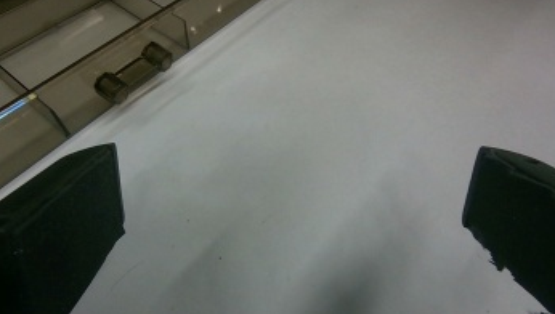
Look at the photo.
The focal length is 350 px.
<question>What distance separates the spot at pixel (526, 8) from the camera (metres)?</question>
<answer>About 0.222 metres.</answer>
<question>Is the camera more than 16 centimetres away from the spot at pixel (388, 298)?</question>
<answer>No.</answer>
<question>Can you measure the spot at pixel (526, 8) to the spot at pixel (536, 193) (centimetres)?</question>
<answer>About 21.0 centimetres.</answer>
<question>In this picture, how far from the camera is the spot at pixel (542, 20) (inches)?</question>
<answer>About 8.5 inches.</answer>
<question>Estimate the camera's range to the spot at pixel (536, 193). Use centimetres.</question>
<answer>About 7.1 centimetres.</answer>
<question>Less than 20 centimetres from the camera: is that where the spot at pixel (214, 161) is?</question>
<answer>Yes.</answer>
